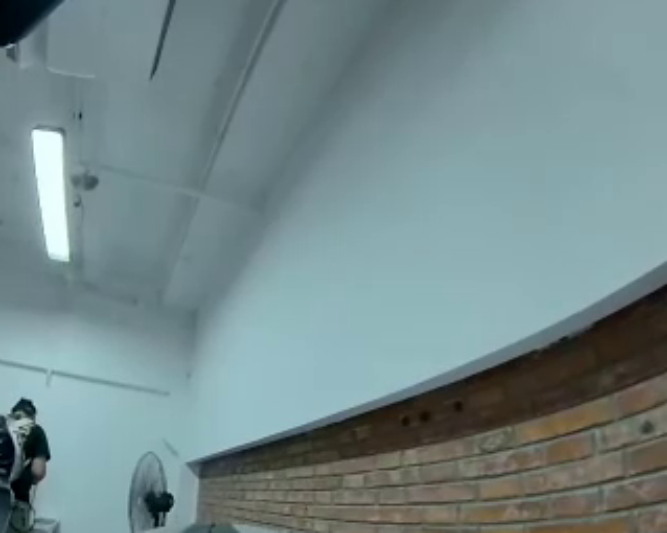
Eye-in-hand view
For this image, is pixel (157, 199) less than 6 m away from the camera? yes
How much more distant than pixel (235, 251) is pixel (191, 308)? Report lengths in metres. 0.61
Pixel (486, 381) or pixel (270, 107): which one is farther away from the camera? pixel (270, 107)
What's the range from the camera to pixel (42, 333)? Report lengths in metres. 2.27
